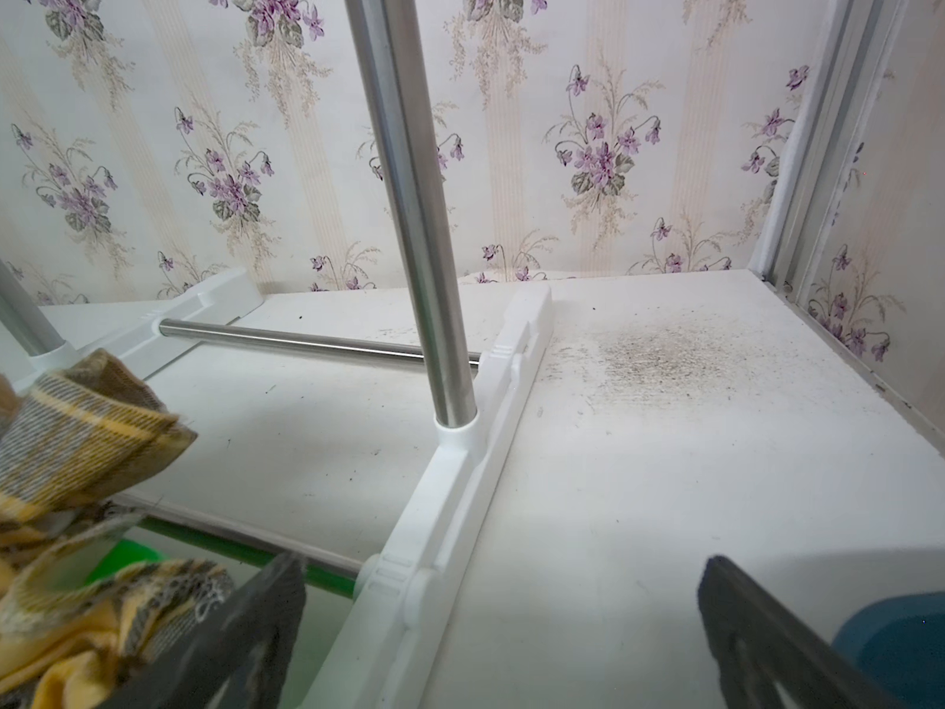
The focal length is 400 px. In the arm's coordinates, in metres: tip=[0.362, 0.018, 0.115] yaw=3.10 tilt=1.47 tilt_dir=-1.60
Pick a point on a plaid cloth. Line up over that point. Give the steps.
Plaid cloth: pixel (65, 442)
Spot straight below the gripper: below the image
Error right in the image ~ -0.131 m
Error up in the image ~ 0.034 m
Image right, in the arm's axes = (cos(yaw), sin(yaw)) = (cos(3.10), sin(3.10)) = (-0.999, 0.042)
Image up, in the arm's axes = (-sin(yaw), cos(yaw)) = (-0.042, -0.999)
Move = error right * image right + error up * image up = -0.131 * (-0.999, 0.042) + 0.034 * (-0.042, -0.999) = (0.129, -0.039) m
Target = tip + move = (0.362, 0.018) + (0.129, -0.039) = (0.491, -0.021) m
Distance to move = sqrt(0.129**2 + (-0.039)**2) = 0.135 m
Lined up already (within 0.02 m)? 0.135 >= 0.02, so no
